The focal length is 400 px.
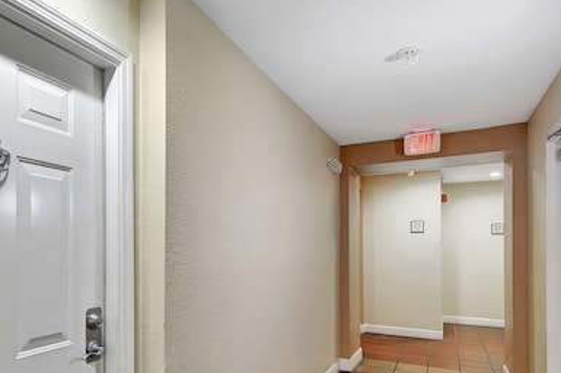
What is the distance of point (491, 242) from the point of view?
24.1 feet

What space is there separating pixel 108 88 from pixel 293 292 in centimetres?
205

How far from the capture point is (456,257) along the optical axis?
7473mm

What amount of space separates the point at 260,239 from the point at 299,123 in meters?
1.22

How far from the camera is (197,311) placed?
1.75 metres

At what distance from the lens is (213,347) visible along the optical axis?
6.10 feet

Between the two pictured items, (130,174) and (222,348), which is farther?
(222,348)

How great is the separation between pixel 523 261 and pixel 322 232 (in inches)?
66.5

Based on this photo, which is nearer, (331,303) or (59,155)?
(59,155)

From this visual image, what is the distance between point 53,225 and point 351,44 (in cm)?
182

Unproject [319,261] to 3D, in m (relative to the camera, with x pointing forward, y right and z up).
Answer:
(3.69, 0.33, -0.69)

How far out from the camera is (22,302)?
1132mm

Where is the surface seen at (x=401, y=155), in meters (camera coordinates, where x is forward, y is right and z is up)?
(4.36, 1.16, 0.28)

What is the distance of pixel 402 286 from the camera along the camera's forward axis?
629cm

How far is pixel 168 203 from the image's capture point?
1.58 meters

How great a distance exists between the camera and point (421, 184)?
6304mm

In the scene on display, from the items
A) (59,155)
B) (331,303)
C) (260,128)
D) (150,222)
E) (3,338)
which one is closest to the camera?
(3,338)

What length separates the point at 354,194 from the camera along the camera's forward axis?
465 centimetres

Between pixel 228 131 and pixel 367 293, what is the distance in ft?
16.2

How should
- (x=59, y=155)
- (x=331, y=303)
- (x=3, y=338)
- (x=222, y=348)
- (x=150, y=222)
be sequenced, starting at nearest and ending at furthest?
(x=3, y=338), (x=59, y=155), (x=150, y=222), (x=222, y=348), (x=331, y=303)

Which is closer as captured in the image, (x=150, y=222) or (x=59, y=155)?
(x=59, y=155)

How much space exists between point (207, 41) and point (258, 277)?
4.40ft

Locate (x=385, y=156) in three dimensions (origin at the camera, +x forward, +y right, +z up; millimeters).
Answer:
(4414, 1021, 273)
